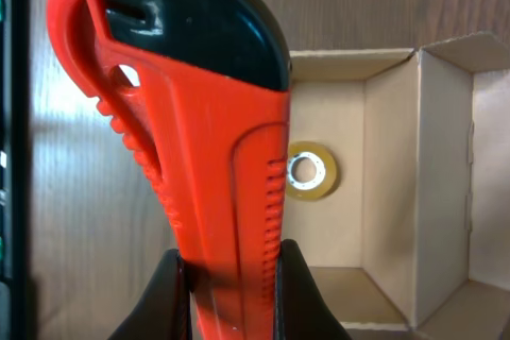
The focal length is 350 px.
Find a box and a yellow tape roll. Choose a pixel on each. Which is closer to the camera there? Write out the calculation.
Box: at (411, 238), depth ≈ 24.5 cm
Yellow tape roll: at (307, 190), depth ≈ 33.1 cm
Comparison: 24.5 < 33.1
Closer to the camera: box
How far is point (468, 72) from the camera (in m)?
0.312
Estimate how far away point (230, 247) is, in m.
0.075
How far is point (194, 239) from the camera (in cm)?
7.6
